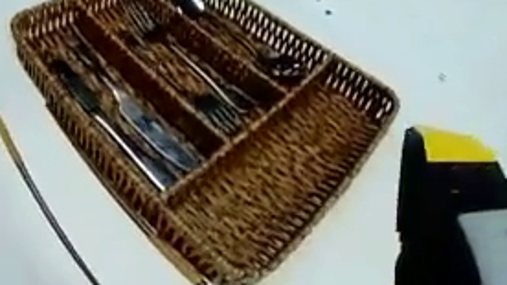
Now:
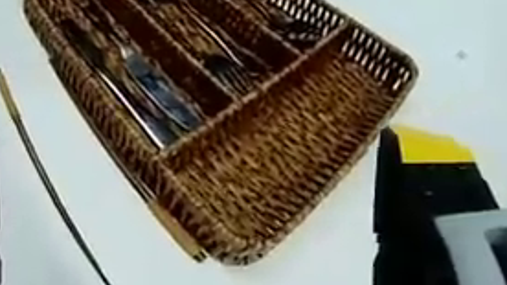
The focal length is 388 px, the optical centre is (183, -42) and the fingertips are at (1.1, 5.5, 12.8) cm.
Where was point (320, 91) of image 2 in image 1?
[307, 124]
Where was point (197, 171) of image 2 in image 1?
[194, 206]
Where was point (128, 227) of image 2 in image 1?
[135, 262]
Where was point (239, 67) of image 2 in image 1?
[229, 105]
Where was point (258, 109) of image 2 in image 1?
[248, 145]
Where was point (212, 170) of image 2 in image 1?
[208, 204]
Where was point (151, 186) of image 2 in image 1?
[152, 223]
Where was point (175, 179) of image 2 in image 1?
[175, 218]
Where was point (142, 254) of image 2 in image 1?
out of view
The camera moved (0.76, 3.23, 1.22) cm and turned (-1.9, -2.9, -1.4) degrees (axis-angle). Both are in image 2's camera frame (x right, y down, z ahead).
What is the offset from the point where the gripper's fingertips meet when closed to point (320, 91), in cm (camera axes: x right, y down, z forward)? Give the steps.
Match in image 1: (307, 124)
Lens distortion: too large to triangulate
Depth ~ 35.0 cm
Right of the camera ~ 13.5 cm
Down from the camera ~ 13.0 cm
From the fingertips = (right, down, depth) - fingertips = (13.5, 13.0, 35.0) - (1.1, 5.5, 12.8) = (12.4, 7.5, 22.2) cm
Is that point where the fingertips would close? no
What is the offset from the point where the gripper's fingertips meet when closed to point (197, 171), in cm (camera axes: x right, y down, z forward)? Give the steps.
Match in image 1: (194, 206)
Lens distortion: too large to triangulate
Depth ~ 27.1 cm
Right of the camera ~ 1.1 cm
Down from the camera ~ 16.7 cm
From the fingertips = (right, down, depth) - fingertips = (1.1, 16.7, 27.1) - (1.1, 5.5, 12.8) = (0.0, 11.2, 14.3) cm
Is that point where the fingertips would close? no
